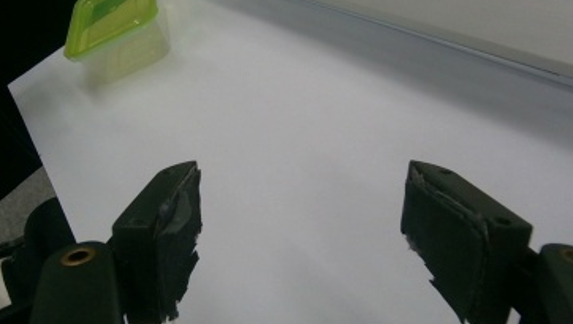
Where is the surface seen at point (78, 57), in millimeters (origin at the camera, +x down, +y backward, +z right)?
(-109, -348, -216)

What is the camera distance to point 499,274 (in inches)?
2.78

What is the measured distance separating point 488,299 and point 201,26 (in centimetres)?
39.4

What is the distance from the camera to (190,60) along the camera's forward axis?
359mm

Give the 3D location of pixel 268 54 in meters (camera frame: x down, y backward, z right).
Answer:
(-0.102, -0.328, -0.018)

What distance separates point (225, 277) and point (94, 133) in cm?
22.1

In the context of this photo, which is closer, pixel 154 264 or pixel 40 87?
pixel 154 264

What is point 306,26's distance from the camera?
0.334 meters

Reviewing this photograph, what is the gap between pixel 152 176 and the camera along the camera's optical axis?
0.924 feet

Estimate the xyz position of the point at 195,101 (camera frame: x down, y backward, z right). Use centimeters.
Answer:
(-5.6, -31.9, -8.5)

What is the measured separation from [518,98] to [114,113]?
345 mm

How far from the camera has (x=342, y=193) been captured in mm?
223

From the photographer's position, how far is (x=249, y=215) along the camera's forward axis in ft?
0.766

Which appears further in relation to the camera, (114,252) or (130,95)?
(130,95)

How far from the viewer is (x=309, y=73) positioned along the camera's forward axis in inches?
11.63

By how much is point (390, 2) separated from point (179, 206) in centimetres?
28.1

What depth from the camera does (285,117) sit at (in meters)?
0.275

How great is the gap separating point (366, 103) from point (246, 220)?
123 millimetres

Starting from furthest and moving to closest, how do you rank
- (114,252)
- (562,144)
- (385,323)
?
(562,144), (385,323), (114,252)

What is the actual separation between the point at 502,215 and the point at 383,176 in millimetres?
151

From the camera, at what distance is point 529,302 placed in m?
0.068

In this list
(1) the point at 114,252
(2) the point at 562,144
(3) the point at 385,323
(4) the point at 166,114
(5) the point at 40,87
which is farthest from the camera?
(5) the point at 40,87

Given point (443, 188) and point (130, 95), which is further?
point (130, 95)
